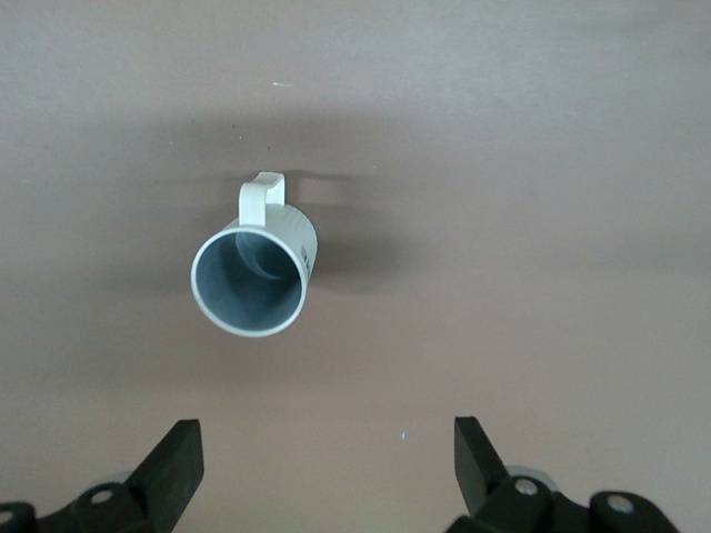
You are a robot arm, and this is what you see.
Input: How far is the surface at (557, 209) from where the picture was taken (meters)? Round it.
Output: 0.37 meters, roughly.
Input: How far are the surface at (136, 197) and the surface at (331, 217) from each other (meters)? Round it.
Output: Best guess: 0.18 meters.
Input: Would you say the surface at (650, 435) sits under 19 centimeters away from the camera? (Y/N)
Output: N.
